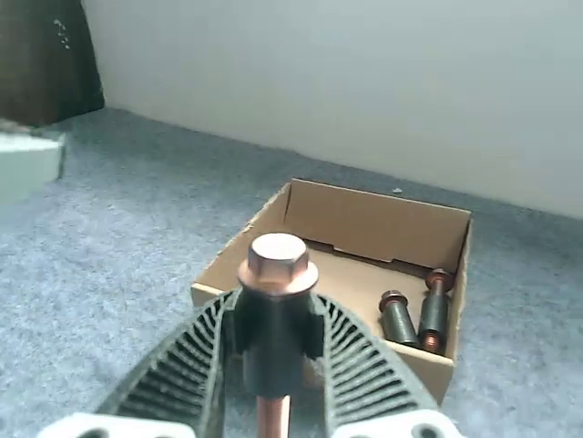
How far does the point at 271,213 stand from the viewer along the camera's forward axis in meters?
0.340

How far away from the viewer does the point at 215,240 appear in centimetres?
37.9

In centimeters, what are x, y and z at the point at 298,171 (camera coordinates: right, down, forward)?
(-0.4, -5.9, 50.4)

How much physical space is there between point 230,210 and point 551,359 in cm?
30.1

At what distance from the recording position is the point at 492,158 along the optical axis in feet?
1.399

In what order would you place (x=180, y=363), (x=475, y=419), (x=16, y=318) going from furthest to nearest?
(x=16, y=318), (x=475, y=419), (x=180, y=363)

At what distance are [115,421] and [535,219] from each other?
1.393ft

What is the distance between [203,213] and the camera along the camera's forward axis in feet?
1.376

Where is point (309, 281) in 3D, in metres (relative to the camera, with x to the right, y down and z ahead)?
(0.002, 0.017, 0.110)

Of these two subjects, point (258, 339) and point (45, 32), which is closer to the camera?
point (258, 339)

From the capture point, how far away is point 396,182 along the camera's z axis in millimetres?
476

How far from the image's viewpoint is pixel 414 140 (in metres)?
0.460

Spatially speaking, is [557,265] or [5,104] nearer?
[557,265]

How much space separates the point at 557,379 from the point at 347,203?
18.6 centimetres

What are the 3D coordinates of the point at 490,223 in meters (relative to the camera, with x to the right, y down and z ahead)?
(0.183, 0.004, 0.401)

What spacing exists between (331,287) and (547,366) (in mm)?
150

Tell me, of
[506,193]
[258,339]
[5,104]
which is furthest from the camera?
[5,104]

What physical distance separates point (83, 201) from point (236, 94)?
241mm

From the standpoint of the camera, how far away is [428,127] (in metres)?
0.446

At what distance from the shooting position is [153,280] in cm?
33.1

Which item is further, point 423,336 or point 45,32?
point 45,32

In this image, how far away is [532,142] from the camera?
401 millimetres

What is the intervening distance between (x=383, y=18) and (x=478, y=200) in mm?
213
